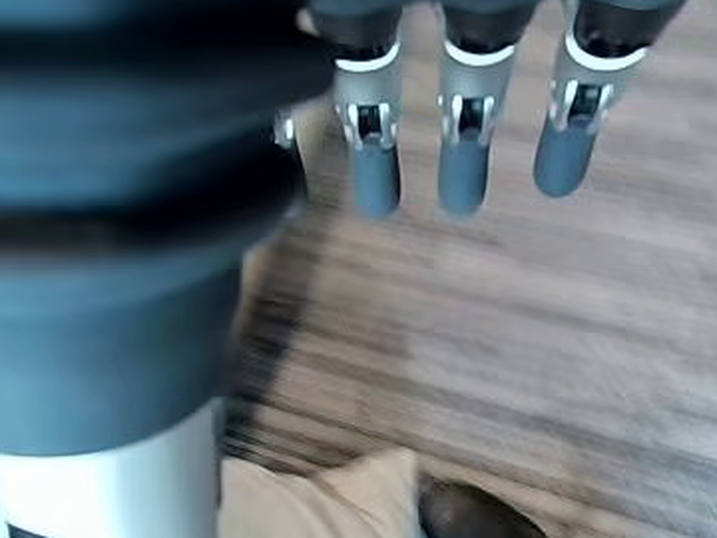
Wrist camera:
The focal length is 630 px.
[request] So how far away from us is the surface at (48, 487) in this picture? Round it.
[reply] Approximately 7 centimetres
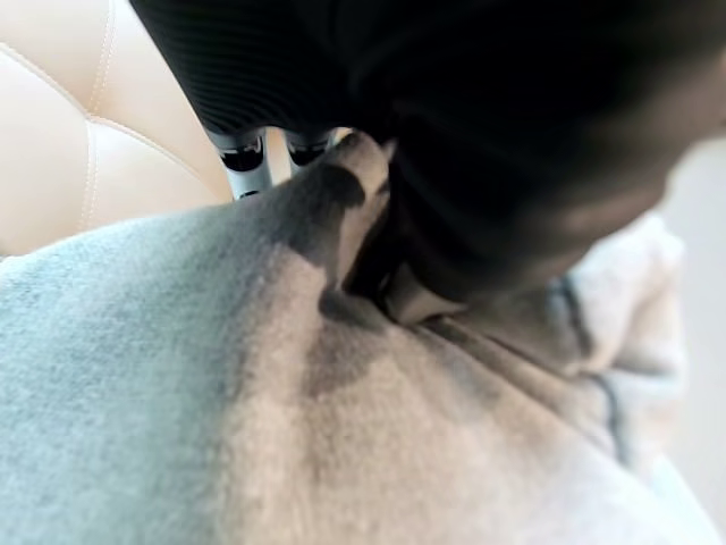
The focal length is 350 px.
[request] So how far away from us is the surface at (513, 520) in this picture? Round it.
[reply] Approximately 7 centimetres
